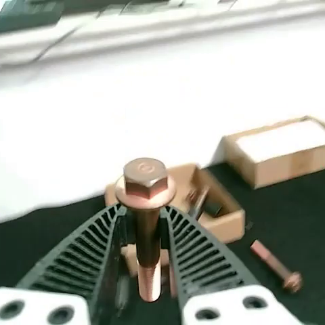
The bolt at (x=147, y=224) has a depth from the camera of 0.11 metres.
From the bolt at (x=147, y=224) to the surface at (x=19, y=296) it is 0.05 metres.
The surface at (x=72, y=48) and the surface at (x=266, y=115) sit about 0.33 metres from each other.
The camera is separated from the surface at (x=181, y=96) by 0.46 metres.
